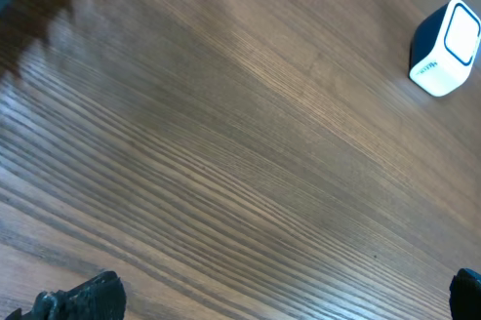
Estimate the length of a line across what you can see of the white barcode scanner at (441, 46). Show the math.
Physical size ≈ 10.4 cm
Edges: (413, 37), (475, 57)
Size in pixels = √((475 − 413)² + (57 − 37)²) = 65 px
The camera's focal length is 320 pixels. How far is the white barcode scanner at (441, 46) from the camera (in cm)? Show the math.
Depth = focal length × physical size ÷ size in pixels = 320 × 10.4 ÷ 65 = 51.2 cm
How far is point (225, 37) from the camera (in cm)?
34.9
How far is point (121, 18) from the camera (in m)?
0.292
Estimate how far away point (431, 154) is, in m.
0.504
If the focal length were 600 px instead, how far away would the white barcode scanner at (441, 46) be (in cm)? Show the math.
Depth = focal length × physical size ÷ size in pixels = 600 × 10.4 ÷ 65 = 96.0 cm
